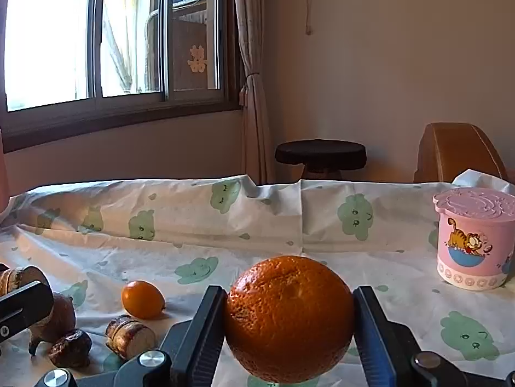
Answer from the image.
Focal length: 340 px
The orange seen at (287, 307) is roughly 4.1 centimetres across.
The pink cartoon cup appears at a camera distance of 27.4 centimetres.
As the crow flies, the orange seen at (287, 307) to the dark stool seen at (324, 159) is 198.3 centimetres.
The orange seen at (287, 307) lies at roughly 9.9 centimetres from the camera.
